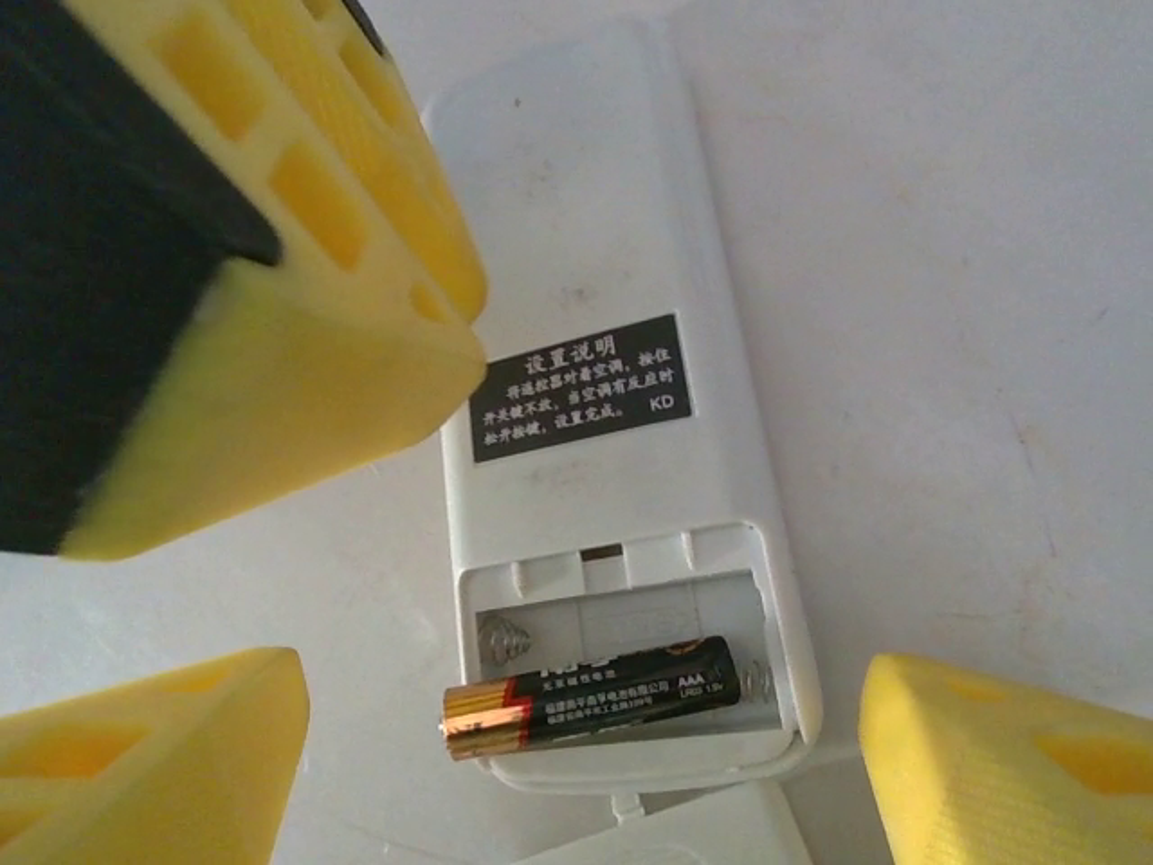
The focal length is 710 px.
I'm curious how wide the slim black battery at (622, 691) is. (Unit: centimetres)
1.0cm.
how long the slim black battery at (622, 691) is? (Unit: centimetres)
4.4cm.
distance camera the slim black battery at (622, 691)
(Unit: centimetres)
10.3cm.
What's the depth of the small flat white remote control at (595, 235) in this frame? (Unit: centimetres)
12.1cm.
How far back from the lens is the bare metal spring at (510, 635)? (Unit: centimetres)
11.6cm.
